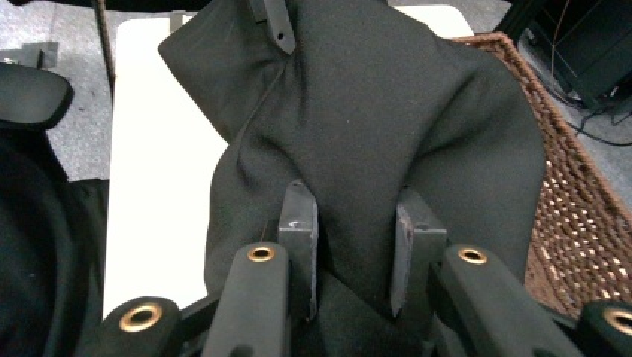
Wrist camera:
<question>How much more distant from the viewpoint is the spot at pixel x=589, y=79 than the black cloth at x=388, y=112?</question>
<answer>Looks like 133 cm.</answer>
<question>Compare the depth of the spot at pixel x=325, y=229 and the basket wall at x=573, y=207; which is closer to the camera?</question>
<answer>That's the spot at pixel x=325, y=229.</answer>
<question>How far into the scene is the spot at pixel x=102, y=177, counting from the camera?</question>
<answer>Somewhere near 106 cm.</answer>
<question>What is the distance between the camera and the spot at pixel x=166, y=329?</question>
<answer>Maybe 5 cm.</answer>
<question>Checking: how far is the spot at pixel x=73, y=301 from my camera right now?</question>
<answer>Depth: 37 cm.</answer>
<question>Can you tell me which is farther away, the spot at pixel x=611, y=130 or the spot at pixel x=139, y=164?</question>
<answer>The spot at pixel x=611, y=130, I'd say.</answer>
